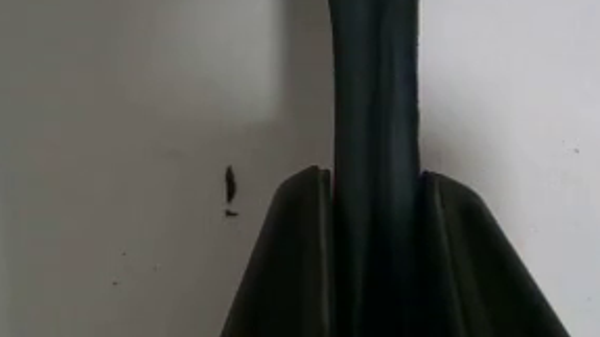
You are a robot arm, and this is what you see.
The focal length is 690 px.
[request] Depth comparison between the black spoon at 371,49 and the surface at 575,86: which is farther?
[reply] The surface at 575,86.
[request] i need the depth for the surface at 216,174
[reply] 15.4 cm.
[request] Does the camera see the surface at 362,36 from a shorter distance than the surface at 247,160? (Y/N)
[reply] Y.
[request] What's the straight distance from the black spoon at 371,49 over to the surface at 308,222?
[reply] 3.6 cm.
